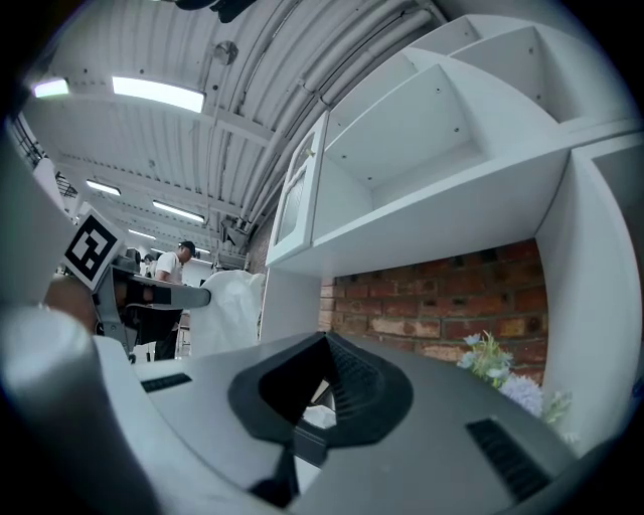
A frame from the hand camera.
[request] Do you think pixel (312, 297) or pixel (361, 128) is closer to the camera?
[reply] pixel (361, 128)
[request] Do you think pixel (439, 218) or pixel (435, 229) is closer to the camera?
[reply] pixel (439, 218)
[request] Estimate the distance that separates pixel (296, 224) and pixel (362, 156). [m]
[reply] approximately 0.295 m
